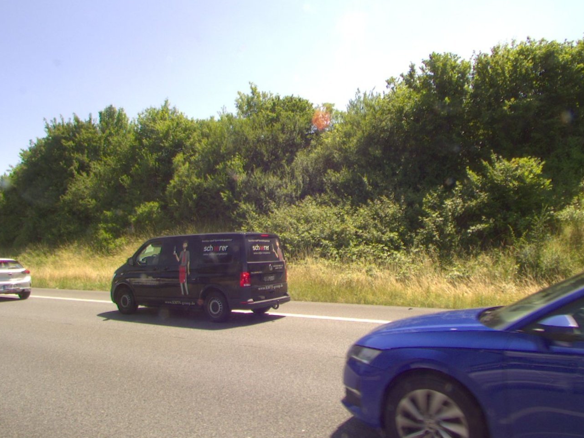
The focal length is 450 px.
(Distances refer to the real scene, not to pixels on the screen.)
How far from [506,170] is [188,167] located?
20.1m

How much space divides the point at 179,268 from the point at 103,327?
2011 mm

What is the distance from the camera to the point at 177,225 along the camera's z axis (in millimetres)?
29208

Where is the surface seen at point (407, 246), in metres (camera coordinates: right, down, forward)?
(4.79, 1.10, 18.66)

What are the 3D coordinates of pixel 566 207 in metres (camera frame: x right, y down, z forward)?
(10.75, -0.42, 17.90)

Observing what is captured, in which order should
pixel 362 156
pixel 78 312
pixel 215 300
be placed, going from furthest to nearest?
pixel 362 156
pixel 78 312
pixel 215 300

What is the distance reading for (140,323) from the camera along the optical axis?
9653mm

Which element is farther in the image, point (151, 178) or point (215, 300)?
point (151, 178)

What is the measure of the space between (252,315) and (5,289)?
968cm

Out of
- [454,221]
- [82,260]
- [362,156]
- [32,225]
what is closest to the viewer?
[454,221]

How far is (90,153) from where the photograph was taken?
1466 inches

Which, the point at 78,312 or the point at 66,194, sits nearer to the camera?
the point at 78,312

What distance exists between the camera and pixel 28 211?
117ft

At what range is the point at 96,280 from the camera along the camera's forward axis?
68.4 ft

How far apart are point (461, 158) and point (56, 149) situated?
2998cm

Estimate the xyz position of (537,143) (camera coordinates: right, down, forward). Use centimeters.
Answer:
(1126, -331, 2115)

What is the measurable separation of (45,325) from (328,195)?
640 inches

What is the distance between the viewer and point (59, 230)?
33495 mm

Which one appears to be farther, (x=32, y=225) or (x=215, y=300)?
(x=32, y=225)

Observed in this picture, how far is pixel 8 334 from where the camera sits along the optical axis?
8395 mm

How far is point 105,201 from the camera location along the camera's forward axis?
33.3 m

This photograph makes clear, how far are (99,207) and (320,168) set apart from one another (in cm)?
1737

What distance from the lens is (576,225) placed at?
16.0 m
